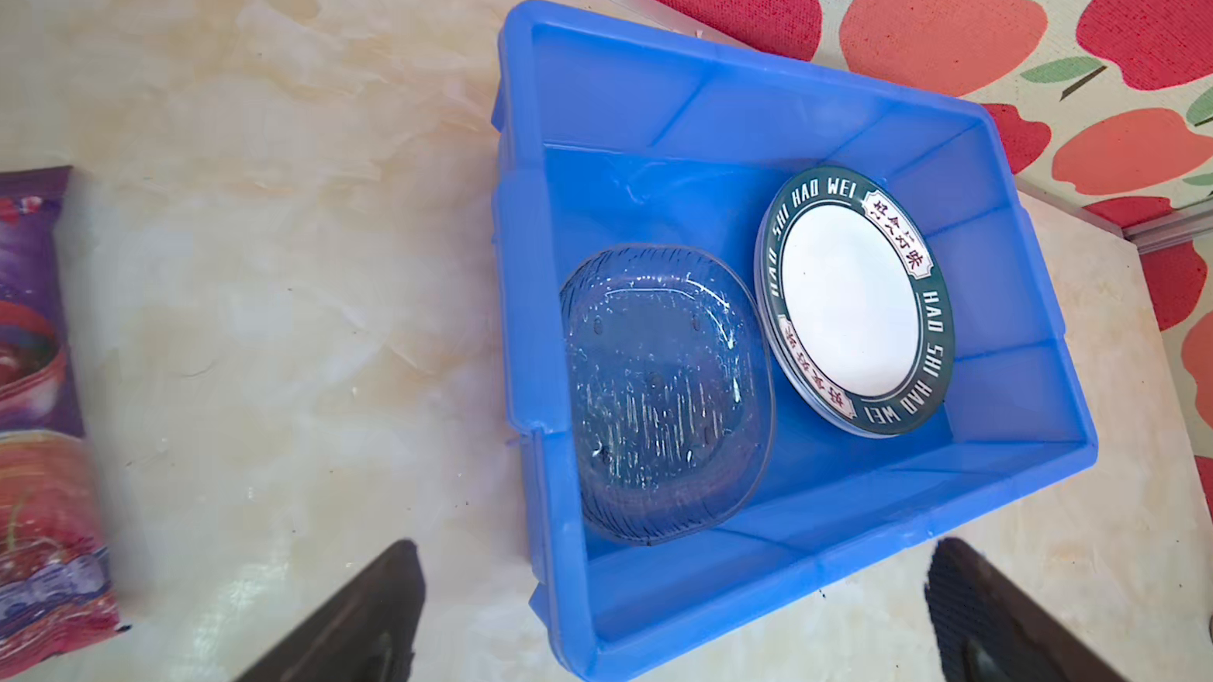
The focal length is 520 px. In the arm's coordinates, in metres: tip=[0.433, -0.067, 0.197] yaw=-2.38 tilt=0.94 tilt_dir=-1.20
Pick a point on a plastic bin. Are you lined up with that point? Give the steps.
Plastic bin: at (655, 128)
Where the gripper would land if lowered straight down: (543, 530)
Error right in the image: about 0.065 m
Error up in the image: about 0.202 m
Image right, in the arm's axes = (cos(yaw), sin(yaw)) = (cos(-2.38), sin(-2.38)) = (-0.724, -0.690)
Image up, in the arm's axes = (-sin(yaw), cos(yaw)) = (0.690, -0.724)
Move = error right * image right + error up * image up = 0.065 * (-0.724, -0.690) + 0.202 * (0.690, -0.724) = (0.092, -0.191) m
Target = tip + move = (0.433, -0.067) + (0.092, -0.191) = (0.525, -0.258) m
Length of the move = sqrt(0.092^2 + (-0.191)^2) = 0.212 m
Lined up (within 0.02 m)? 0.212 >= 0.02, so no
